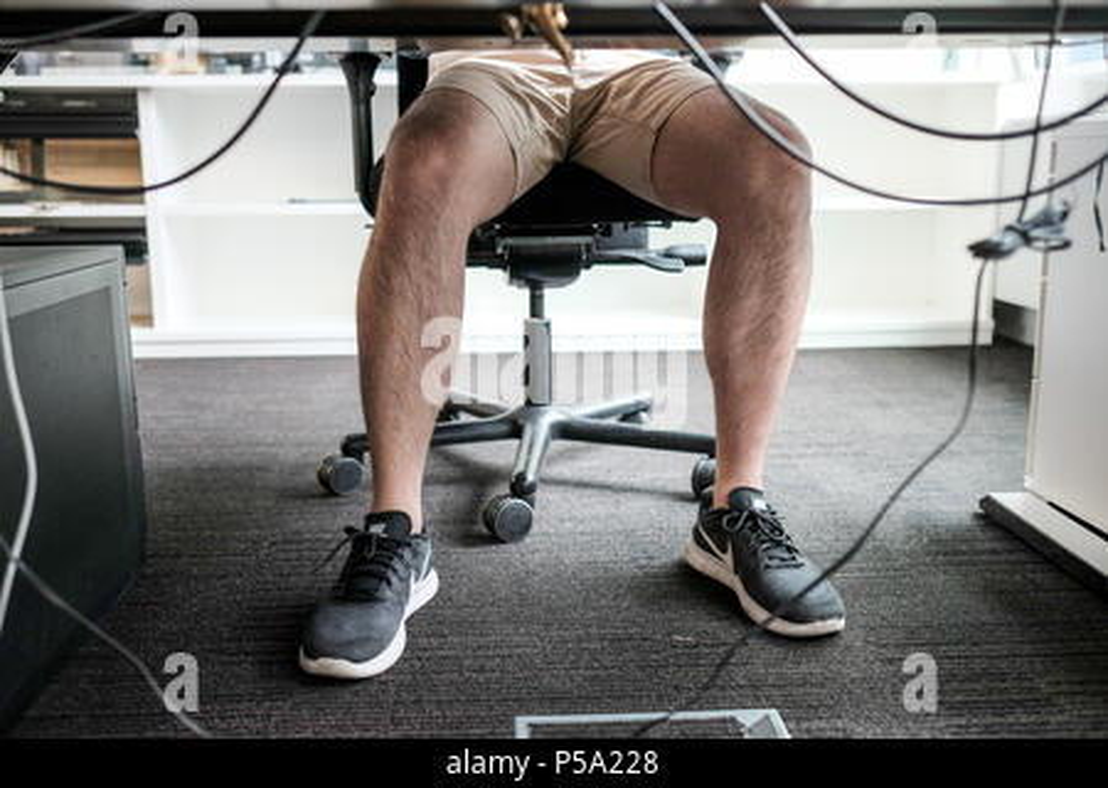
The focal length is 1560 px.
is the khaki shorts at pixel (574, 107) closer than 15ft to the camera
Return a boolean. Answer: true
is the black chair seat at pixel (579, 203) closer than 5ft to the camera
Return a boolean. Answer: false
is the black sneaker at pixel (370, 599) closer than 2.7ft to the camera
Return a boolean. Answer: false
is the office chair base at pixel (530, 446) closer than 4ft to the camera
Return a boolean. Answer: false
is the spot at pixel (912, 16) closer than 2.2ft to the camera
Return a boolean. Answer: false
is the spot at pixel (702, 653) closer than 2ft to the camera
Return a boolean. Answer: false
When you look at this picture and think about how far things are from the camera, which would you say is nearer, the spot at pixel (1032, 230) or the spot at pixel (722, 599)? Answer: the spot at pixel (1032, 230)
